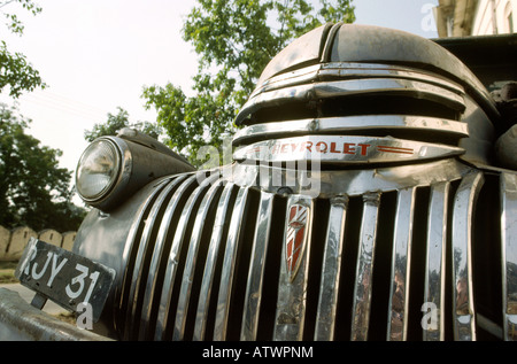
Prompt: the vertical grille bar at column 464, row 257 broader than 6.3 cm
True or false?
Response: False.

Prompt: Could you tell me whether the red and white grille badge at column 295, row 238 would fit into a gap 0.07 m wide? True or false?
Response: True.

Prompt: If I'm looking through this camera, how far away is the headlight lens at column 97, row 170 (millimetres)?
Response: Around 1356 mm.

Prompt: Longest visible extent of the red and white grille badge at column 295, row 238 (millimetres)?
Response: Around 162 mm.

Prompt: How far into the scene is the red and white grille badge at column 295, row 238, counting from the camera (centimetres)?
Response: Around 100.7 cm.

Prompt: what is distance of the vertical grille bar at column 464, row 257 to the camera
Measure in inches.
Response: Around 36.2 in.

